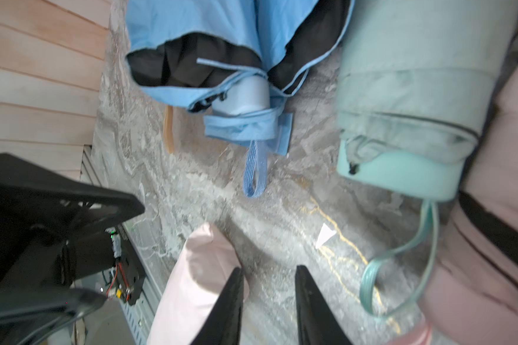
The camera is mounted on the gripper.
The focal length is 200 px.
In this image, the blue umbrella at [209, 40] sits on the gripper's left.
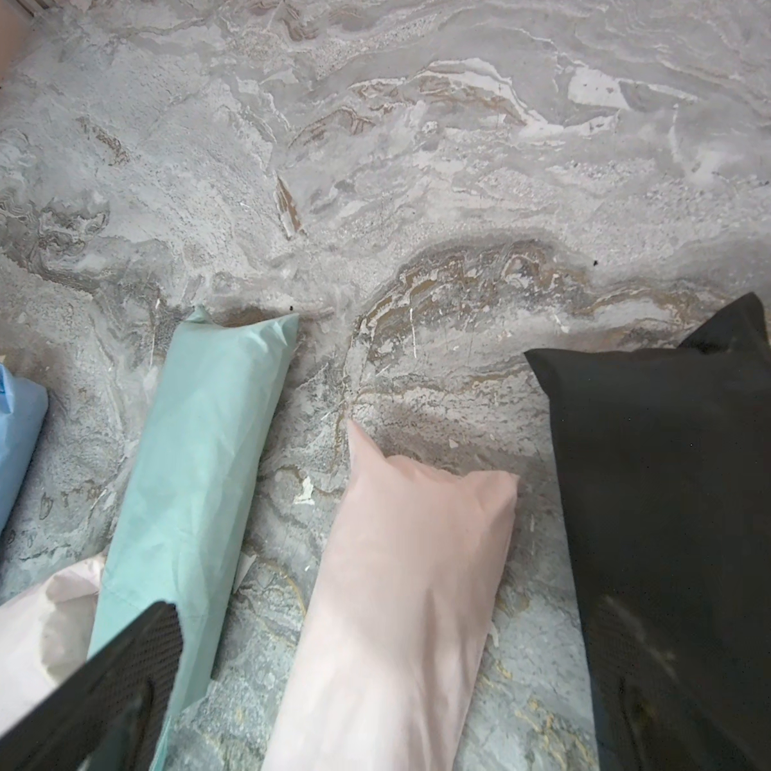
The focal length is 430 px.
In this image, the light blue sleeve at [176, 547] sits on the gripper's left.
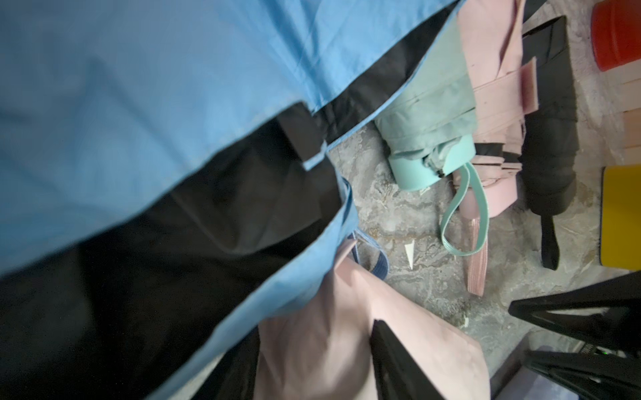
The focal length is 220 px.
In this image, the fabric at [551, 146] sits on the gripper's right.
